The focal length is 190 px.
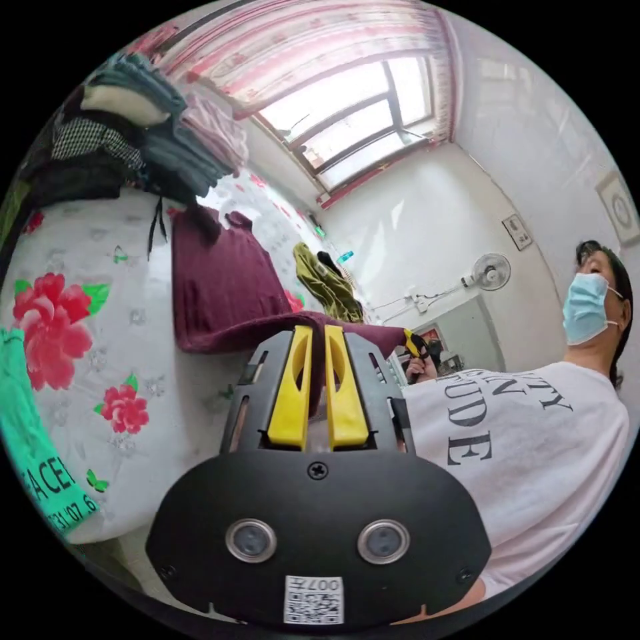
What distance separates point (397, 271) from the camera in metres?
2.159

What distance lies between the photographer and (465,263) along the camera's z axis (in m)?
1.820

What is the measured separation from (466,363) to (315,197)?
9.610 feet

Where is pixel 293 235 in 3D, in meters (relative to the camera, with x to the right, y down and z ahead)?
(-0.211, -0.669, 1.305)

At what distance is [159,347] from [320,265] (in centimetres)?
101.9

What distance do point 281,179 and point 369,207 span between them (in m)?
1.198

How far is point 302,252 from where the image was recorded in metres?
1.160

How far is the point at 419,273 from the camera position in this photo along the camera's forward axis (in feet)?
6.748

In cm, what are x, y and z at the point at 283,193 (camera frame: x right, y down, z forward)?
(-45.2, -153.7, 184.5)

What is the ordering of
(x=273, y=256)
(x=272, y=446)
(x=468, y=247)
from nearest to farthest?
(x=272, y=446) → (x=273, y=256) → (x=468, y=247)

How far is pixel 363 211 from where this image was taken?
2.248 m

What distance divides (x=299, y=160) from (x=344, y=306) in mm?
1991

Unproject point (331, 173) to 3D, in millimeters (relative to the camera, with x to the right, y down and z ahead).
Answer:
(132, -2004, 2010)

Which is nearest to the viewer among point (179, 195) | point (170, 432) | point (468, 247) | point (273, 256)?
point (170, 432)

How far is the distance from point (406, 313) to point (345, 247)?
1.197 metres

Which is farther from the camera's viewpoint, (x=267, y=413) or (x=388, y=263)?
(x=388, y=263)

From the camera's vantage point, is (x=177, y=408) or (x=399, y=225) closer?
(x=177, y=408)

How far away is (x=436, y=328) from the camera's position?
2008 millimetres

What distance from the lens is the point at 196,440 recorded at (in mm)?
235

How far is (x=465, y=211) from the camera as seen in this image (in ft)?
5.637

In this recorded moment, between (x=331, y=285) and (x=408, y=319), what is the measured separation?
140.3 centimetres

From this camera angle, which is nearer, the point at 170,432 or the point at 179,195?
the point at 170,432

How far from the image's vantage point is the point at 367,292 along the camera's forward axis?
230.9cm
